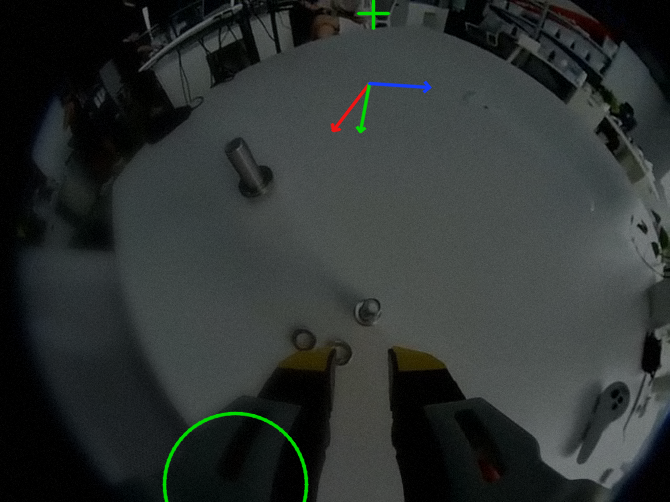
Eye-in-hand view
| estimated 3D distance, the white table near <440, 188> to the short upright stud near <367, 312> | 13.3 cm |
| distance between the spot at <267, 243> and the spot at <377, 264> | 9.2 cm |
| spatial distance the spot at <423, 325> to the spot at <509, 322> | 8.4 cm |
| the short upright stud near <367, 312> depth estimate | 15.6 cm |
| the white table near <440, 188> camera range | 19.5 cm |
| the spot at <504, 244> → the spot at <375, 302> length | 13.6 cm |
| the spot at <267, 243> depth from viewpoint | 17.6 cm |
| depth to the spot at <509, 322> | 15.0 cm |
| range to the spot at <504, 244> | 17.5 cm |
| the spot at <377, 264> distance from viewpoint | 17.0 cm |
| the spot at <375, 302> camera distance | 15.7 cm |
